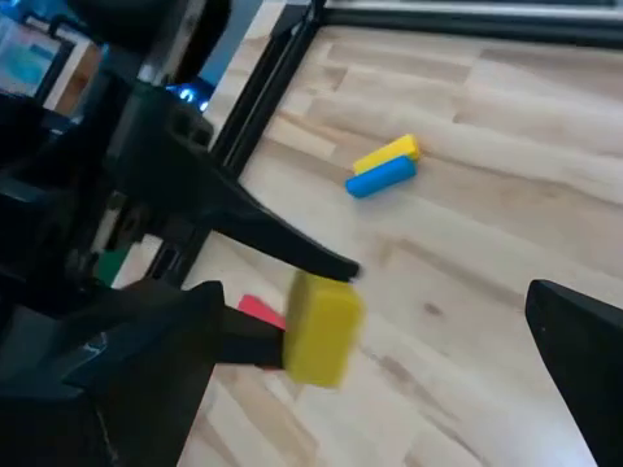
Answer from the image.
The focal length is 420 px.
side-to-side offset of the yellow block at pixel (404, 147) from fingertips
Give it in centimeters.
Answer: Right by 5.0 cm.
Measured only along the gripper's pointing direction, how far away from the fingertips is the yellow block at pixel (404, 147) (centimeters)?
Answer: 35.5 cm.
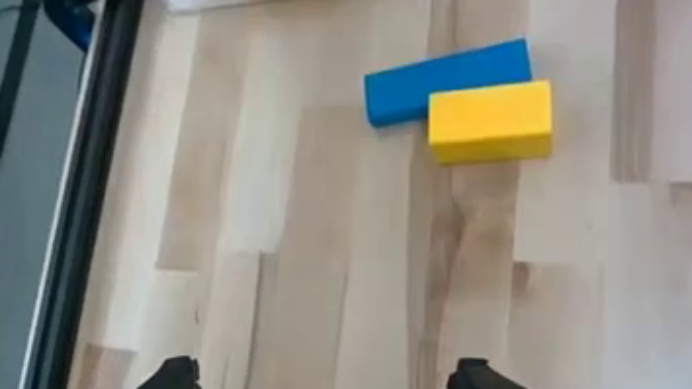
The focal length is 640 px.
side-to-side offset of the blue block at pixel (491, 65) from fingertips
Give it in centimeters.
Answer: Right by 11.0 cm.
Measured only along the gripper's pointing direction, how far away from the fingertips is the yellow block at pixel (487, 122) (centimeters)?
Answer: 23.5 cm.
